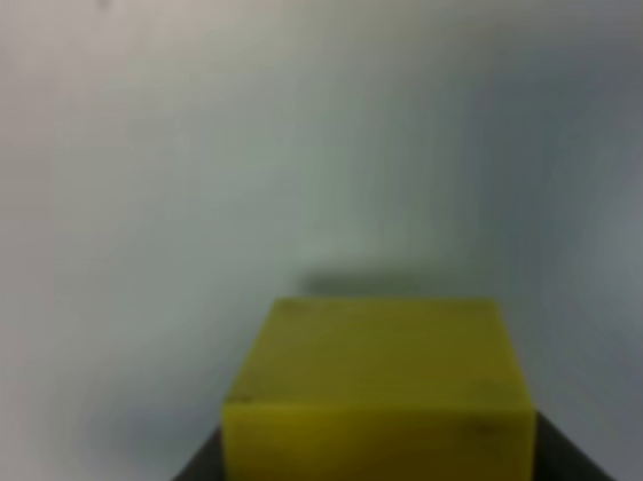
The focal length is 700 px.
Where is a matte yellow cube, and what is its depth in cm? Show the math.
Location: (378, 417)
Edges: (224, 424), (534, 424)
Size in the image = 534 - 224 = 310 px
Real size: about 4.2 cm
Distance = focal length * real size / size in the image = 700 * 4.2 / 310 = 9.5 cm
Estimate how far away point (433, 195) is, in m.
0.14
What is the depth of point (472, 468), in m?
0.10
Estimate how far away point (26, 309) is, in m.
0.14
